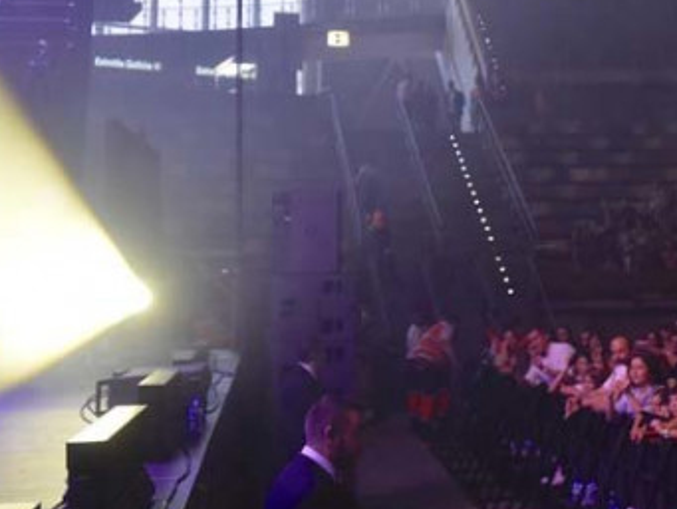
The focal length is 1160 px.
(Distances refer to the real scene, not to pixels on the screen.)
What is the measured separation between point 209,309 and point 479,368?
3620mm

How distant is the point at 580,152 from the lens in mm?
19668

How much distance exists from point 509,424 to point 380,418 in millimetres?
4116

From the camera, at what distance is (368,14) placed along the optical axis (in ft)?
91.1

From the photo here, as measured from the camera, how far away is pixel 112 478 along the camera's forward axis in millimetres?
3284

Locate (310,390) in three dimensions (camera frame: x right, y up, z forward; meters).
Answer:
(-0.21, -1.12, 9.79)

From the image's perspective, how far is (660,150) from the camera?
64.9 feet

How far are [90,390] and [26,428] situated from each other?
2228 mm

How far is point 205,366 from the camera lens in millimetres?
7295

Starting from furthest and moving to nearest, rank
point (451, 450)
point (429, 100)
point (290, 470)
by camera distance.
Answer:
point (429, 100) > point (451, 450) > point (290, 470)

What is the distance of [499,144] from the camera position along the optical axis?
18.7 metres

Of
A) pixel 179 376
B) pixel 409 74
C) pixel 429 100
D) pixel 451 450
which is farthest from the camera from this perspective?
pixel 409 74

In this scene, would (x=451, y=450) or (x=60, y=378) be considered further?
(x=451, y=450)

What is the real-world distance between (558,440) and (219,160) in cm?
1232

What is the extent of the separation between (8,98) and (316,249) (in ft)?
10.9

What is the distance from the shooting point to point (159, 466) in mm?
4849

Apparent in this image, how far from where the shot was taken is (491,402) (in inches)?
459

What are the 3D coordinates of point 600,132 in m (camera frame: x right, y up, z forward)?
(4.67, 2.17, 20.17)

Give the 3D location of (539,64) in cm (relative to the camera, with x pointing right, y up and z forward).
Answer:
(379, 358, 2146)

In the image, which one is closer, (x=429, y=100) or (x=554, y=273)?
(x=554, y=273)

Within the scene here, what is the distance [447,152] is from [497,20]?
480cm

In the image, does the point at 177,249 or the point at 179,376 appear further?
the point at 177,249

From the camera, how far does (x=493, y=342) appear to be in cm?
1329
